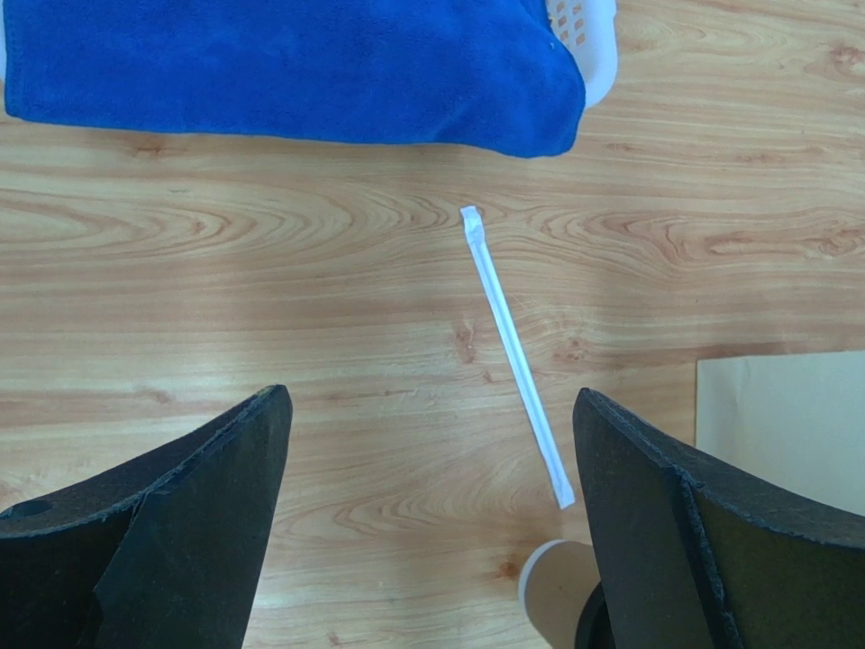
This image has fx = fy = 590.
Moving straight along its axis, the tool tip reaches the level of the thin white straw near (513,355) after 0.190 metres.
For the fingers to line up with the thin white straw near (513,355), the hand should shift 0.059 metres to the right.
